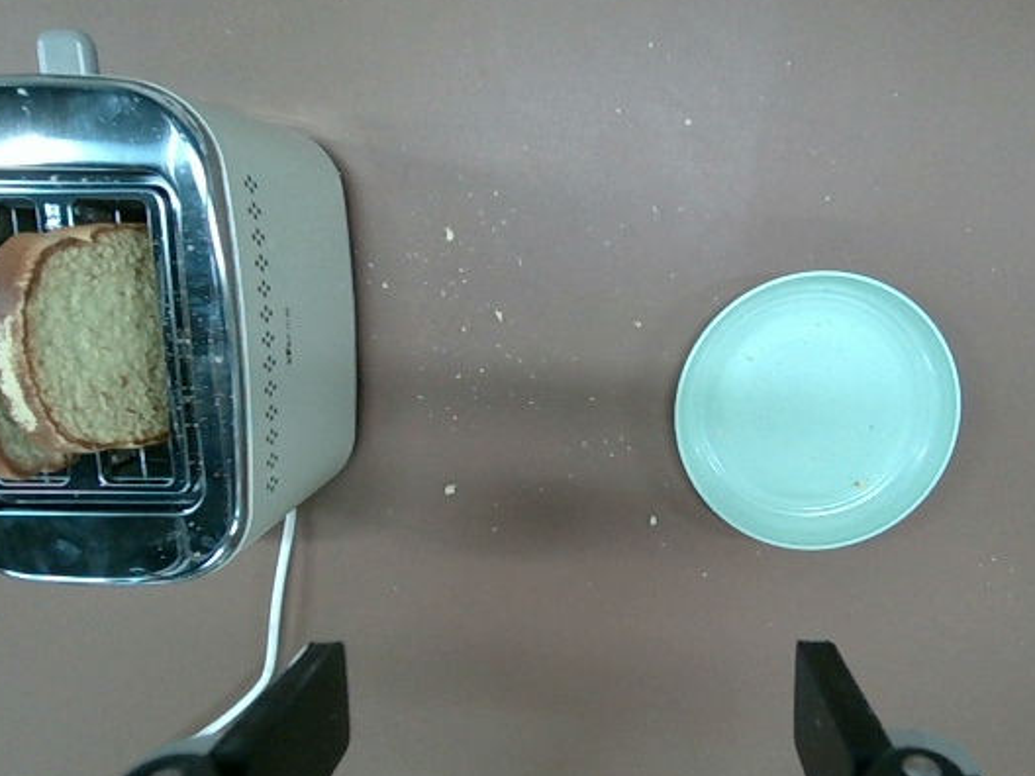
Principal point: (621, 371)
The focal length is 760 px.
Relative to the camera, what is the 3D location of the toaster? Give three values in millimetres along the axes x right, y down, z forward.
(-187, -83, 367)

Estimate the camera-relative 3D coordinates of the slice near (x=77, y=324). Units: millimetres. Axes: x right, y down, z forward.
(-242, -21, 334)

